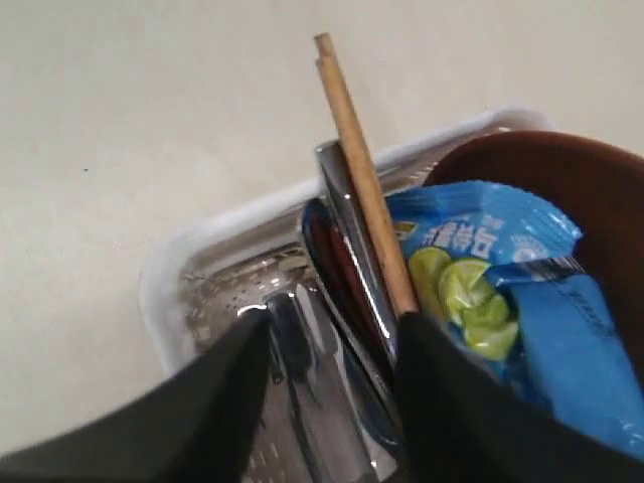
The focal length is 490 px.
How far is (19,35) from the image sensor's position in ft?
0.691

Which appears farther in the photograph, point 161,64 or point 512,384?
point 161,64

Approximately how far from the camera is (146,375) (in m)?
0.214

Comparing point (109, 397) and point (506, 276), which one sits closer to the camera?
point (506, 276)

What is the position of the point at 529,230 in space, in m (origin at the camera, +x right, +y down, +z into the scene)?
(0.056, 0.002, 0.134)

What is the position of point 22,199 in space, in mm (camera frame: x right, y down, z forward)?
(-124, -9, 207)

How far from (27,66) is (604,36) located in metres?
0.304

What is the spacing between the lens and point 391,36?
10.10 inches

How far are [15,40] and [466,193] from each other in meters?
0.195

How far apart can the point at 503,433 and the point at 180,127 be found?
194 millimetres

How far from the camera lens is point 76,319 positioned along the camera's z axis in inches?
8.27

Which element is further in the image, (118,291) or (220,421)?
(118,291)

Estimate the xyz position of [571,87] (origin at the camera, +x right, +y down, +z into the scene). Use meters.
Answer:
(0.142, -0.077, 0.284)

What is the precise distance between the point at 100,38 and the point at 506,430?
22.2 cm

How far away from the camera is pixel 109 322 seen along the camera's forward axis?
213 mm

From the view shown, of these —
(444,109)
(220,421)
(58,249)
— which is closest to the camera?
(220,421)

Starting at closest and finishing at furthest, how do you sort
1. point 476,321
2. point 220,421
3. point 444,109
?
point 220,421 → point 476,321 → point 444,109

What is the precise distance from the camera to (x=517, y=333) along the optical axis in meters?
0.143

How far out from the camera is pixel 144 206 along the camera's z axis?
21.9 centimetres

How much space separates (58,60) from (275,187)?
106mm

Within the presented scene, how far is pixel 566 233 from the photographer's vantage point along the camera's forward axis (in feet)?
0.449

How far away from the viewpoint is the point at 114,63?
8.66 inches

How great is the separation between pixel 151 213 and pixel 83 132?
0.045 meters
